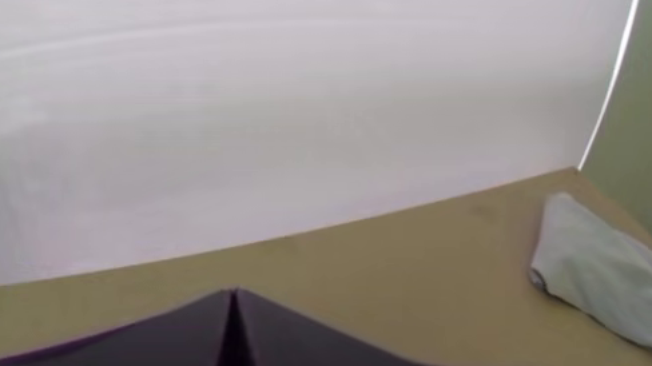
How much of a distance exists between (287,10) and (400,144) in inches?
11.88

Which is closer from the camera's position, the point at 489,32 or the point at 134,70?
the point at 134,70

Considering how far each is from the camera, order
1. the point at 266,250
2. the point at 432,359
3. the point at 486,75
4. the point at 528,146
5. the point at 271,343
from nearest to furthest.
the point at 271,343, the point at 432,359, the point at 266,250, the point at 486,75, the point at 528,146

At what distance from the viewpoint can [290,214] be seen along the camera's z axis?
0.709 metres

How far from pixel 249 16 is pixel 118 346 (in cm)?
49.9

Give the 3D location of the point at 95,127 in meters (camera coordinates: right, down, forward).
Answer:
(-0.267, -0.066, 0.488)

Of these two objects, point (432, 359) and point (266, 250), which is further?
point (266, 250)

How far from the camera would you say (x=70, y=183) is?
50.9 cm

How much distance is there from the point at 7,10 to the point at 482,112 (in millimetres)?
739

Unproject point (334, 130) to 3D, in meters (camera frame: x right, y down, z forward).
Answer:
(0.013, -0.075, 0.655)

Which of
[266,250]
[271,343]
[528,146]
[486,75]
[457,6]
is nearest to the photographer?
[271,343]

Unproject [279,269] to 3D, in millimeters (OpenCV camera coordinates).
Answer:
(-51, 98, 515)

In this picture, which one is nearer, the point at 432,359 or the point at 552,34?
the point at 432,359

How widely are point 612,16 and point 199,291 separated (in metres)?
0.997

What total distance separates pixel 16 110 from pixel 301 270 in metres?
0.375

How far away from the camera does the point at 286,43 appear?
54.5 centimetres

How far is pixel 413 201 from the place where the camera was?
0.832 m

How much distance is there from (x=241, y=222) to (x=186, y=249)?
0.299 ft

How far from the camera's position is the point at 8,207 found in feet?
1.584

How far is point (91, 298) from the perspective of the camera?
431 millimetres

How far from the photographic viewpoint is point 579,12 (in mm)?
775

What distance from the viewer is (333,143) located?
0.668 meters

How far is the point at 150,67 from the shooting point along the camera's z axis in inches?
18.94
